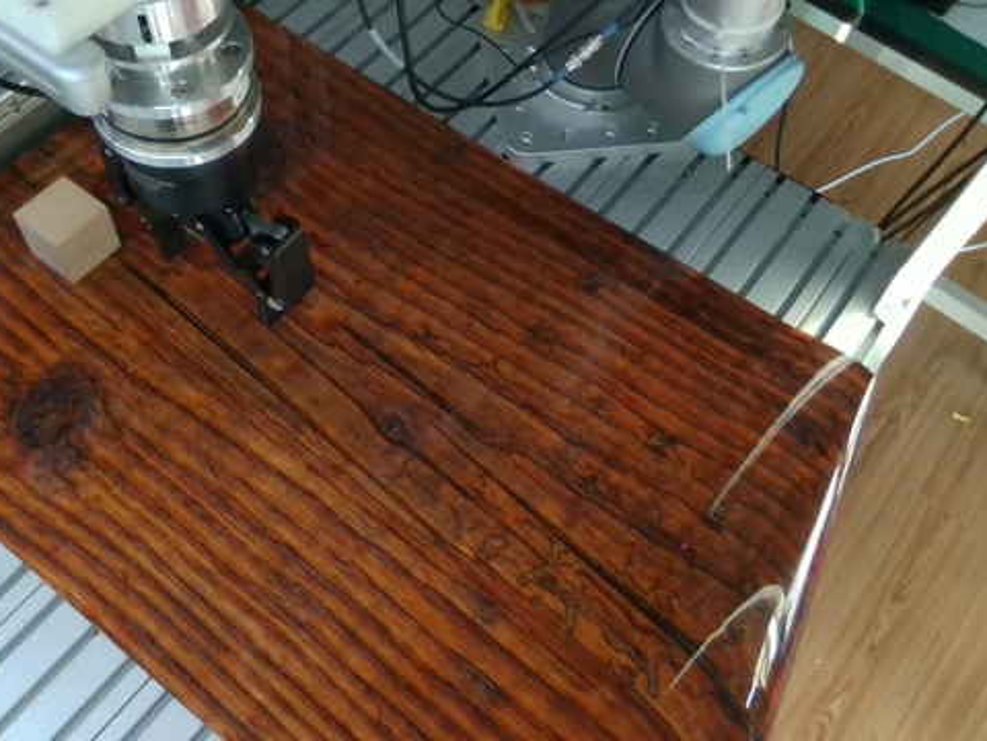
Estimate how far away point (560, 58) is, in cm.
98.1
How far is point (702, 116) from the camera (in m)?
0.873
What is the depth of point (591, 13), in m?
0.914
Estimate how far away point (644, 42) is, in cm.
89.0
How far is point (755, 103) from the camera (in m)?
0.843
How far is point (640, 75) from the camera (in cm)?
90.4
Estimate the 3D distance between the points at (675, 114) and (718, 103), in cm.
4.8
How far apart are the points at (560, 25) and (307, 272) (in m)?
0.522
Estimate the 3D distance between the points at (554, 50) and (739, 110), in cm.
22.1
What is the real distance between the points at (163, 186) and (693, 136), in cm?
57.0
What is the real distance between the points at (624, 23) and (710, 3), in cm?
12.5
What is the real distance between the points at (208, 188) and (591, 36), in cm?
55.3
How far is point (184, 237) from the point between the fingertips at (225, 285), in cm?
4.6
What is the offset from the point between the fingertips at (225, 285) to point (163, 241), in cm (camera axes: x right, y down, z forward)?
-4.0, -2.8, -0.8
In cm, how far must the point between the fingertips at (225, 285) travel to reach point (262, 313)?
5.0
